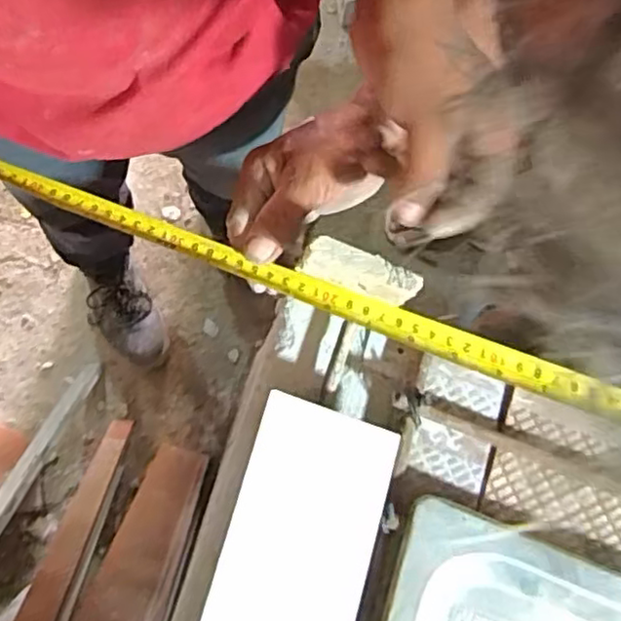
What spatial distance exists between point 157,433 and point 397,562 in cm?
90.0

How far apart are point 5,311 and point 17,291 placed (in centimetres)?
4.4

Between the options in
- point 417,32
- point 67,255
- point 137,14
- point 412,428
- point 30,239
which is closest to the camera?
point 137,14

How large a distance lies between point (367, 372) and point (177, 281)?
88.9cm

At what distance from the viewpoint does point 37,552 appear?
3.901 ft

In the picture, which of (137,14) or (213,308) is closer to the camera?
(137,14)

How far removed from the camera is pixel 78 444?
120.9 cm

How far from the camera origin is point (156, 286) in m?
1.235

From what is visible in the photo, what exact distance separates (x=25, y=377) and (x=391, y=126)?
3.421 feet

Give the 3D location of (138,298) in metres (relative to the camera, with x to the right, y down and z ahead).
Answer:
(-0.309, -0.023, 1.155)

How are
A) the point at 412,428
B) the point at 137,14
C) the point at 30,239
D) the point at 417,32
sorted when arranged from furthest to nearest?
the point at 30,239 → the point at 412,428 → the point at 417,32 → the point at 137,14

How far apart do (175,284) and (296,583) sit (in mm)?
940

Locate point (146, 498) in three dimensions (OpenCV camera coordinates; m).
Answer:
(-0.244, 0.266, 0.997)

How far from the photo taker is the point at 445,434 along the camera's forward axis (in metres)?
0.405

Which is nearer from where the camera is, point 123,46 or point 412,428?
point 123,46

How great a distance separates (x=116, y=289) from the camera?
3.662 feet

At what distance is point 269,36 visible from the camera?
0.374 meters

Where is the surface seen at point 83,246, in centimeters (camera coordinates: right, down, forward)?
(-34.2, -9.6, 94.3)

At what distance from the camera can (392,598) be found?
0.369 meters

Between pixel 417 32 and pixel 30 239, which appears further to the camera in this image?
pixel 30 239

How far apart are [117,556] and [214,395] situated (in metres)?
0.430

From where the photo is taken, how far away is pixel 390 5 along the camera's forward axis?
0.304 metres

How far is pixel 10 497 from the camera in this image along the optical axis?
0.846m
